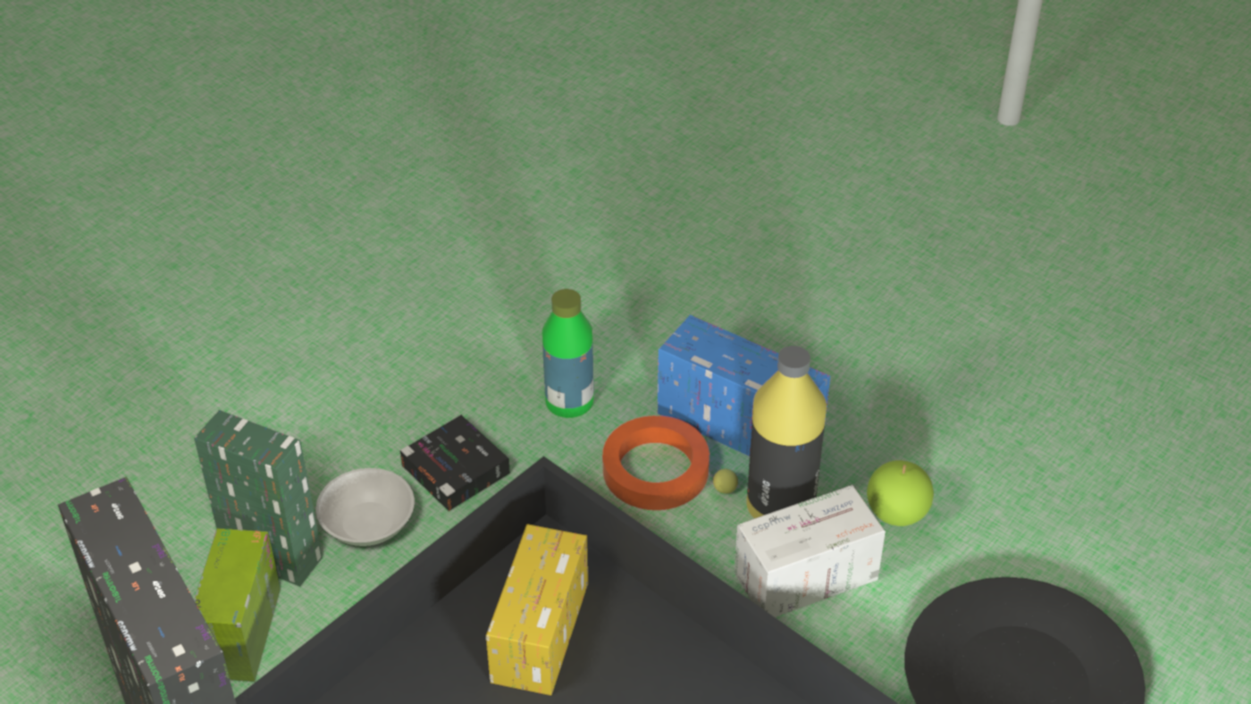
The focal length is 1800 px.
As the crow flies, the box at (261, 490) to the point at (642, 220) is 2 feet.
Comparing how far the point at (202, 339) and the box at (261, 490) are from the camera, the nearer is the box at (261, 490).
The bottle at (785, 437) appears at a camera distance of 6 feet.
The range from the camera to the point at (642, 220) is 7 feet.
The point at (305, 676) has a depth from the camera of 5 feet.
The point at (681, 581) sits 6 feet from the camera.
